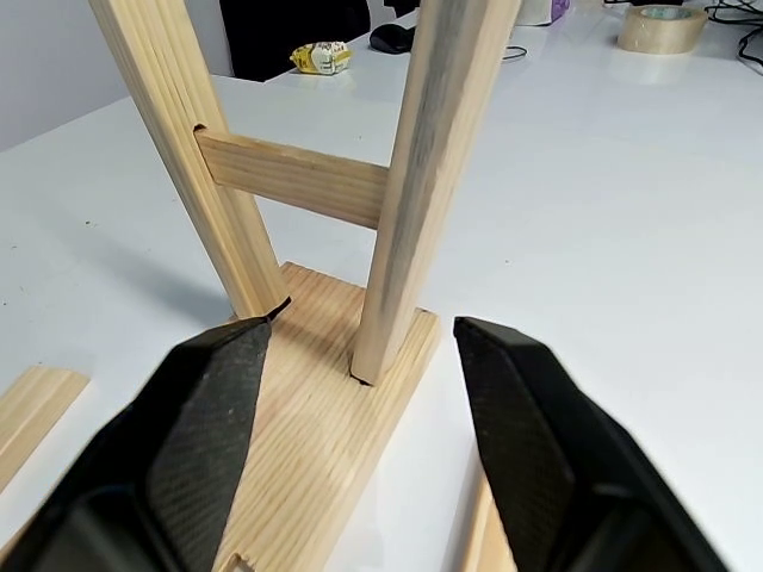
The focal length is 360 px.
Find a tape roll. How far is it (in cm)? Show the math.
Position in the image: (658, 29)
Endpoints: (623, 26), (699, 32)
Size in pixels = sqrt((699 - 623)**2 + (32 - 26)**2) = 76 px
Physical size ~ 10.9 cm
Distance from the camera = focal length * physical size / size in pixels = 360 * 10.9 / 76 = 51.6 cm
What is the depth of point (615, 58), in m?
0.543
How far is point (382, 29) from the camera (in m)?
0.694
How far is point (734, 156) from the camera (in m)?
0.347
